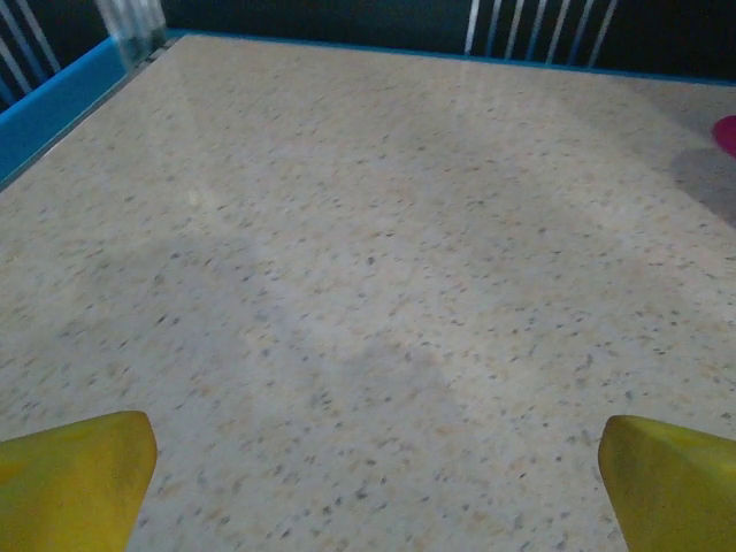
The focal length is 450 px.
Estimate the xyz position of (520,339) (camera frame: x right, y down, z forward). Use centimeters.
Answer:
(6.8, 2.9, 20.0)

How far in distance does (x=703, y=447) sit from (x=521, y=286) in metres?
0.149

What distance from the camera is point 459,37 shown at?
414 mm

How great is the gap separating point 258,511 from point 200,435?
3.7 cm

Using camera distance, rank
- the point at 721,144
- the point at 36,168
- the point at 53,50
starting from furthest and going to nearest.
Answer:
1. the point at 53,50
2. the point at 721,144
3. the point at 36,168

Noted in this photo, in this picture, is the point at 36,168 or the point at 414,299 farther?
the point at 36,168

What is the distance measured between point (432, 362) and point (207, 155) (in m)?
0.204

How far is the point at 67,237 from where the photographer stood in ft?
0.791

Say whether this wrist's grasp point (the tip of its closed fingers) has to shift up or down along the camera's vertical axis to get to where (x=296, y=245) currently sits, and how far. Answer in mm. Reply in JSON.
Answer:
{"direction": "up", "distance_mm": 50}

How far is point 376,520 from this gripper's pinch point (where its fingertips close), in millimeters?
76

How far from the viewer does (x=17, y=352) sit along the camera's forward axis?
19.4cm

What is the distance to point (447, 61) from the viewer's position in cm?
39.0

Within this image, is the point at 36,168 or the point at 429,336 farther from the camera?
the point at 36,168

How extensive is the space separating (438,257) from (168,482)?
0.510ft

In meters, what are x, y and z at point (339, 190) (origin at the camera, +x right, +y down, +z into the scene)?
(-0.017, -0.051, 0.270)

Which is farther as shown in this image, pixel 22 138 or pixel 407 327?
pixel 22 138

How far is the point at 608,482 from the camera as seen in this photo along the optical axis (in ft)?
0.298

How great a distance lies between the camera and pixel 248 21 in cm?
44.2

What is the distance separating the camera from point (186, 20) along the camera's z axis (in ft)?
1.481

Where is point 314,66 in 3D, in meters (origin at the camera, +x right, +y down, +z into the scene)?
(-0.046, -0.180, 0.384)

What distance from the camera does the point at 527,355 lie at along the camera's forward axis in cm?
19.4

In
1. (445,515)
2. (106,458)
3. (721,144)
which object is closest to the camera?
(106,458)

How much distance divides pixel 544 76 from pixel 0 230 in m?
0.400

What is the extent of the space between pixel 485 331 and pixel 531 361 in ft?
0.076

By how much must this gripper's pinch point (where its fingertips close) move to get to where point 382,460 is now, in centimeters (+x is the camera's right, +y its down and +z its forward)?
(0.4, 3.4, 7.2)

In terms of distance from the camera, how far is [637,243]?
24.1 centimetres

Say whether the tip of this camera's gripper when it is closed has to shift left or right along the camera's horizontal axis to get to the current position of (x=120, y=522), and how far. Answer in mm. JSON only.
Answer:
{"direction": "left", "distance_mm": 49}
